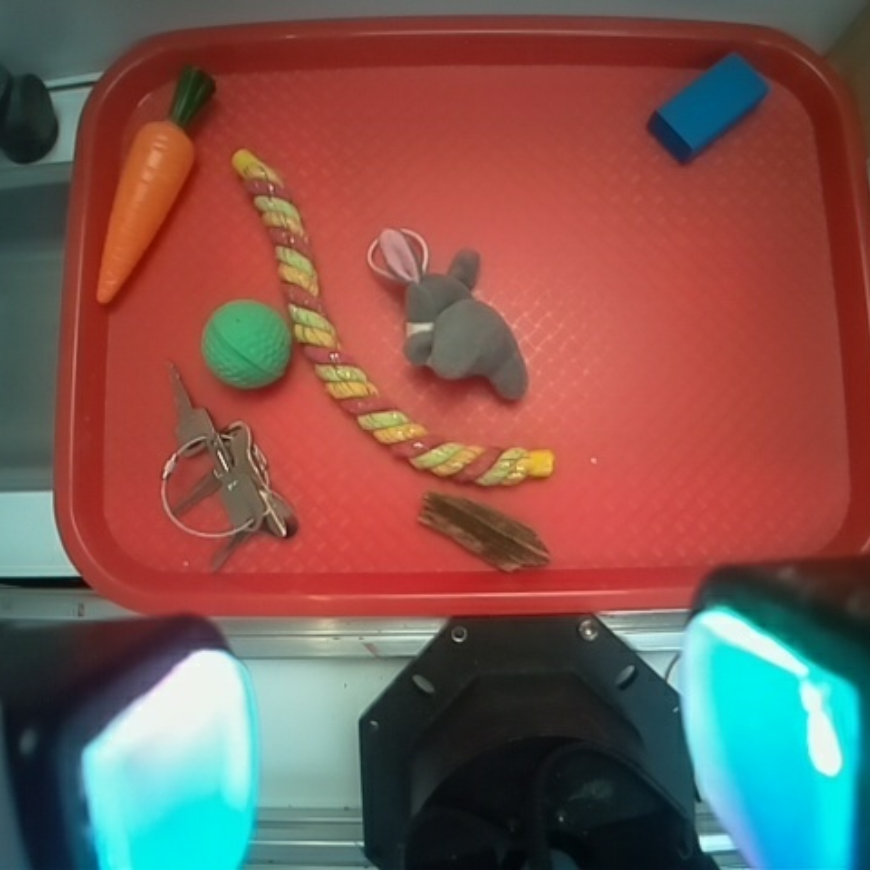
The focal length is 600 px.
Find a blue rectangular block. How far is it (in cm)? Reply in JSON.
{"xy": [707, 106], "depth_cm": 30.3}
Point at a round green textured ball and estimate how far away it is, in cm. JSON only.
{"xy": [245, 345], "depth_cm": 26.5}
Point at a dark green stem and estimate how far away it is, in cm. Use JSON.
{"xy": [193, 98], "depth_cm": 29.6}
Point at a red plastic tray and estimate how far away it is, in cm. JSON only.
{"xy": [751, 379], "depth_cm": 30.3}
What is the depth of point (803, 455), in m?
0.300
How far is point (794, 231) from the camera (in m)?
0.311
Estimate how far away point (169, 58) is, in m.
0.300
